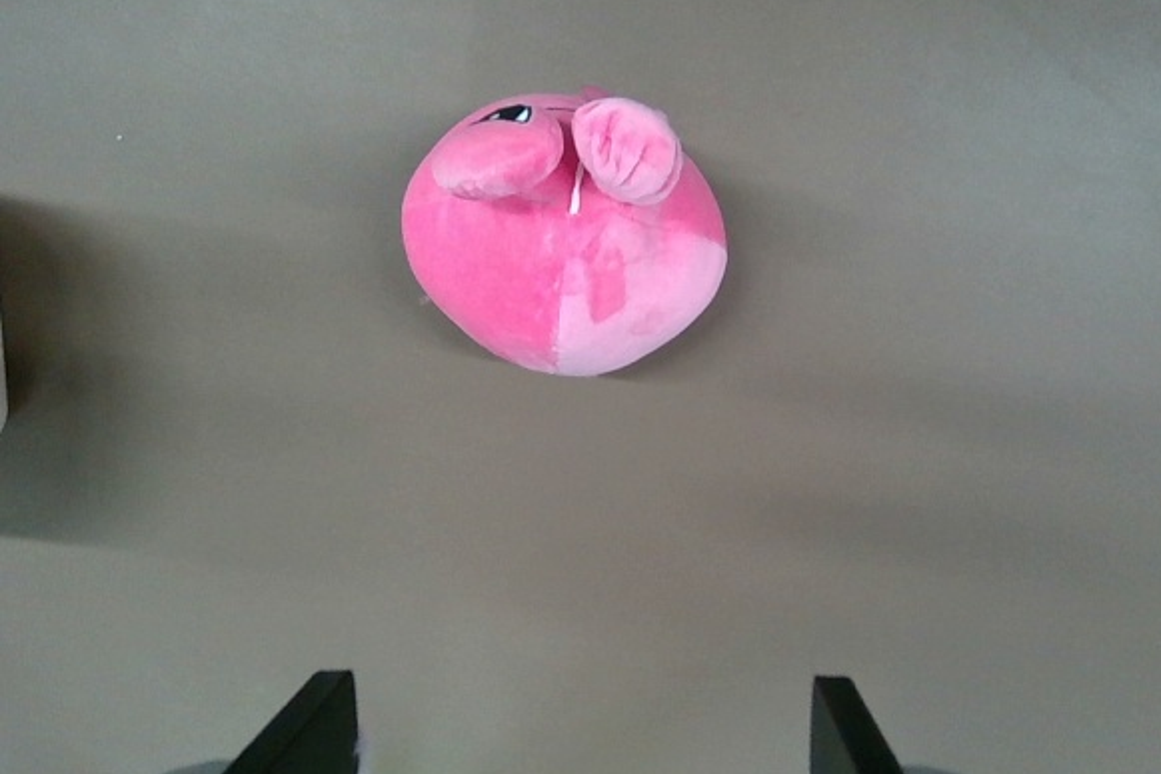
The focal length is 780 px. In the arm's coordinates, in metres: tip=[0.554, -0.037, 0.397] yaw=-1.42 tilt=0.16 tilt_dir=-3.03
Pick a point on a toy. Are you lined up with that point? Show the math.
Toy: at (562, 221)
Spot straight below the gripper: (623, 369)
Gap right in the image ≈ -0.027 m
Gap up in the image ≈ 0.089 m
Image right, in the arm's axes = (cos(yaw), sin(yaw)) = (cos(-1.42), sin(-1.42)) = (0.150, -0.989)
Image up, in the arm's axes = (-sin(yaw), cos(yaw)) = (0.989, 0.150)
Move = gap right × image right + gap up × image up = -0.027 × (0.150, -0.989) + 0.089 × (0.989, 0.150) = (0.084, 0.040) m
Goal = tip + move = (0.554, -0.037) + (0.084, 0.040) = (0.638, 0.003) m
Distance to move = √(0.084² + 0.040²) = 0.093 m
Lined up (within 0.02 m)? 0.093 ≥ 0.02, so no
